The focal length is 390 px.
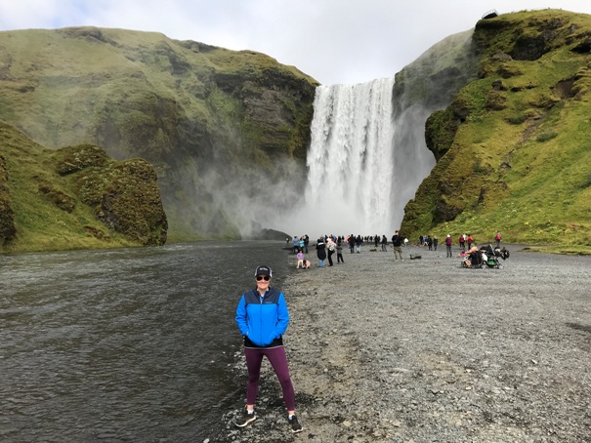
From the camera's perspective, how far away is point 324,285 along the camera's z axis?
72.2ft

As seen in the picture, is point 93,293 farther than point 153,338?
Yes

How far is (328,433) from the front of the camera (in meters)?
6.36

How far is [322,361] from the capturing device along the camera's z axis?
9.78 m

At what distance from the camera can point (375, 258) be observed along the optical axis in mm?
39938

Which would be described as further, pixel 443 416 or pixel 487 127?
pixel 487 127

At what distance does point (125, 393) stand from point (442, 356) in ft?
23.6

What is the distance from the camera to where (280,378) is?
6539 millimetres

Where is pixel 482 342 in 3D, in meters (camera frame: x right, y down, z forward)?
(4.80, 3.13, 9.98)

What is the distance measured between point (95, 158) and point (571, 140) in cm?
7919

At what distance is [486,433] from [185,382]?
6.23 metres

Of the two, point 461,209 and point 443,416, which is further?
point 461,209

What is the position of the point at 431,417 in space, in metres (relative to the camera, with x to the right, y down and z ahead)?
(2.30, 3.32, 6.57)

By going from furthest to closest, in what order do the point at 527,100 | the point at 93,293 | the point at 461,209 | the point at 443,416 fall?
1. the point at 527,100
2. the point at 461,209
3. the point at 93,293
4. the point at 443,416

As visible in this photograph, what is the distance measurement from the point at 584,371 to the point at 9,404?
38.3ft

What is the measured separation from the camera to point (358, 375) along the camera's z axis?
28.4 feet

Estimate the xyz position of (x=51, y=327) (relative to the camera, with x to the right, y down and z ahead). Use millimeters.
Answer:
(-8405, 3648, 13336)

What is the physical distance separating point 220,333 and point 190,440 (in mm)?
6490

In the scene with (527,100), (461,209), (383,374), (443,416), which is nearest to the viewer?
(443,416)

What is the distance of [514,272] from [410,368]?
18.0 meters

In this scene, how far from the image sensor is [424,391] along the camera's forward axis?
7.50 metres

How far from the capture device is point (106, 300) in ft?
59.8

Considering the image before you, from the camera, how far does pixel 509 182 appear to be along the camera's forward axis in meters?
53.9
